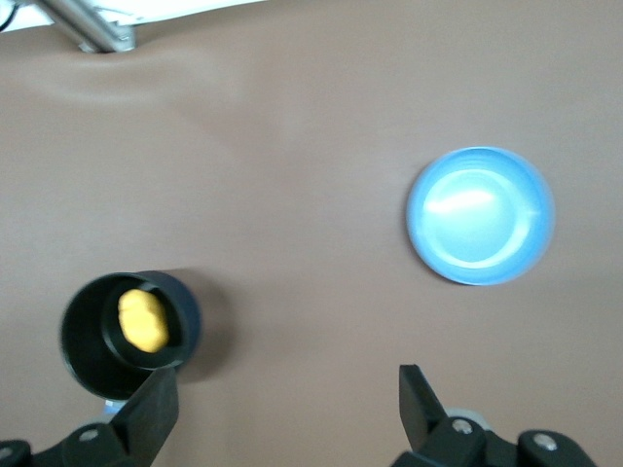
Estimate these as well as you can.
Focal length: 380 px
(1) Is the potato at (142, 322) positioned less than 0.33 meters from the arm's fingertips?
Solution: No
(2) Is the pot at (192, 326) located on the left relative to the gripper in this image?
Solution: Yes
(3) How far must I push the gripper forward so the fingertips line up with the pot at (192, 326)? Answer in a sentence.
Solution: That'd be 0.33 meters.
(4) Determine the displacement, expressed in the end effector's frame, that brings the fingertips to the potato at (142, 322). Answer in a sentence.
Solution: The gripper should go 0.23 meters to the left, 0.10 meters down and 0.36 meters forward.
